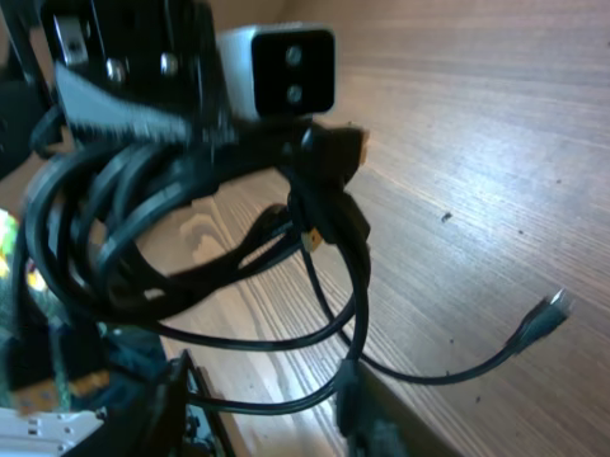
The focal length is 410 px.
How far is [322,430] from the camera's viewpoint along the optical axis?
15.93 inches

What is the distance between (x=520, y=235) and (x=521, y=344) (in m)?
0.086

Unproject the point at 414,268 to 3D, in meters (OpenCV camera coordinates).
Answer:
(0.103, 0.038, 0.402)

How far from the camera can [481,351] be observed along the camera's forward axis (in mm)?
335

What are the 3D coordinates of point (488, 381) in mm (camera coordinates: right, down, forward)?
(137, 115, 323)

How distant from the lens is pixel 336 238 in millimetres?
145

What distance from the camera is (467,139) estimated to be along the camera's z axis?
415mm

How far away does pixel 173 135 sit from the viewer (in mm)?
117

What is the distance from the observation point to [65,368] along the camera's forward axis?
15.7 centimetres

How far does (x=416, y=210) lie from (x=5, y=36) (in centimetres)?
69.2

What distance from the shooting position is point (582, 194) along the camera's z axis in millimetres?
328

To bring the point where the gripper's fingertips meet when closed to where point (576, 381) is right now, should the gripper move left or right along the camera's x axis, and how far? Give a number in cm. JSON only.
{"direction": "right", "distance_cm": 18.8}

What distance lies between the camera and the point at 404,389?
0.365m

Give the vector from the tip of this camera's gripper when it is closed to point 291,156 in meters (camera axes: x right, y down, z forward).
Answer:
(0.005, -0.055, 0.025)

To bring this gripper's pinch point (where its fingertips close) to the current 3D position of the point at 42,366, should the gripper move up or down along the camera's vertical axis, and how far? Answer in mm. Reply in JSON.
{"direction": "down", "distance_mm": 20}

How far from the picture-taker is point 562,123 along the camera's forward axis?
0.358 meters

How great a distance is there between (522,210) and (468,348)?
0.398ft

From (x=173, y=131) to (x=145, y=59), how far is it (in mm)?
64

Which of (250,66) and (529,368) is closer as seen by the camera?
(250,66)

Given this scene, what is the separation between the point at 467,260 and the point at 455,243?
21 millimetres

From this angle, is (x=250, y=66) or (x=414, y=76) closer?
(x=250, y=66)

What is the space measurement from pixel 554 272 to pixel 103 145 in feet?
1.047

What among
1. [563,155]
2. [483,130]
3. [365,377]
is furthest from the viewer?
[483,130]

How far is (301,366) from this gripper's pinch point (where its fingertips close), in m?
0.375

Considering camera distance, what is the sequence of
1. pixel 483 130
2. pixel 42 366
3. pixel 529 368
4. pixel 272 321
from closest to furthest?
pixel 42 366 → pixel 529 368 → pixel 483 130 → pixel 272 321

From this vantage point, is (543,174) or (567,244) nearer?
(567,244)

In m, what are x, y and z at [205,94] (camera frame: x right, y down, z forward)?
(-0.035, -0.047, 0.143)
